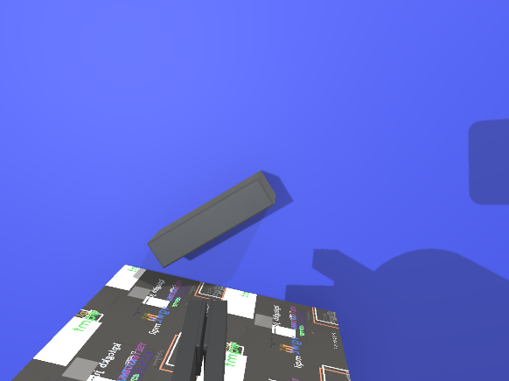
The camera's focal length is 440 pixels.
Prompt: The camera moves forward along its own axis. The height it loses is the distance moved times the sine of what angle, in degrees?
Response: about 78°

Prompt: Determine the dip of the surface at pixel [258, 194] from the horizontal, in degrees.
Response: about 0°

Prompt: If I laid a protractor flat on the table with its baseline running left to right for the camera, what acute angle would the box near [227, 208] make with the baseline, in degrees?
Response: about 32°

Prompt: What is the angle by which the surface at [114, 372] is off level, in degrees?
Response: about 90°

